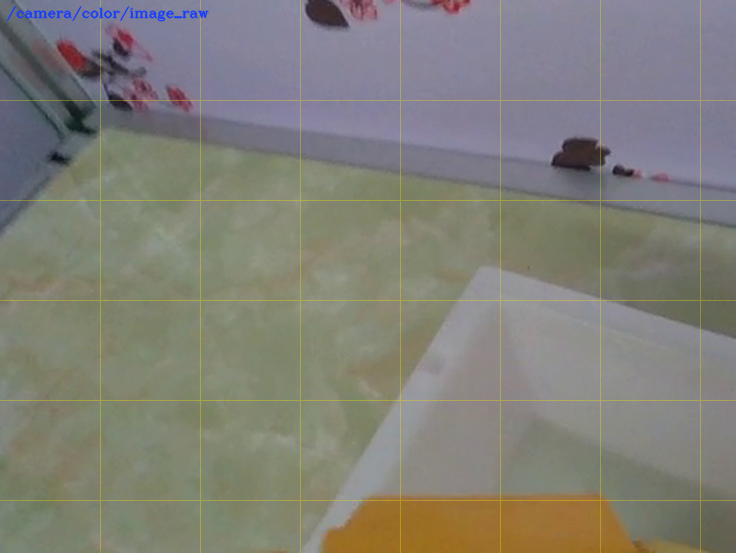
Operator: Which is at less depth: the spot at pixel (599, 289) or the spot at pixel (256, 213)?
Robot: the spot at pixel (599, 289)
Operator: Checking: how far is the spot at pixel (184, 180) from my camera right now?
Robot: approx. 42.0 cm
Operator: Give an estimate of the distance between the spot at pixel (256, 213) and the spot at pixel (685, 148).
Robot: approx. 21.9 cm
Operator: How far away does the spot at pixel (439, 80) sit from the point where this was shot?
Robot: approx. 34.6 cm
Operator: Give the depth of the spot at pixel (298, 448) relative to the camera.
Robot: approx. 27.8 cm
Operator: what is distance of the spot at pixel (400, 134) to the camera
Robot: approx. 39.3 cm
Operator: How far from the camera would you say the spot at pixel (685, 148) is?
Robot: approx. 29.8 cm
